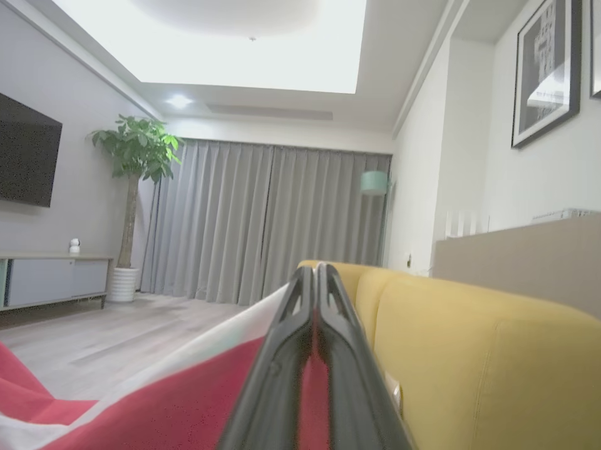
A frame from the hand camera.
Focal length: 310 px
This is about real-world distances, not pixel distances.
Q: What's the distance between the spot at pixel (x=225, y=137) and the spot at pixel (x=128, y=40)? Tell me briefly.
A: Around 1.45 m.
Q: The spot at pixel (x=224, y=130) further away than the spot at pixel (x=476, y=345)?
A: Yep
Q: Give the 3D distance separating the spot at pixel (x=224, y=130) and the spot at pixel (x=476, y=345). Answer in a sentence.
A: It's about 4.02 m.
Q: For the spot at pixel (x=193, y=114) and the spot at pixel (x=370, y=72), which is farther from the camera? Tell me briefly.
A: The spot at pixel (x=193, y=114).
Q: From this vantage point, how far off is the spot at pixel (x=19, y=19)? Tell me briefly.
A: 2.31 m or so.
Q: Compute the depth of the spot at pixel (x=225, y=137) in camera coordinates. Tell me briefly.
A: Roughly 4.05 m from the viewpoint.
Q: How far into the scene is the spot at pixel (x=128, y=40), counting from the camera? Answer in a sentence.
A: It's 2.80 m away.
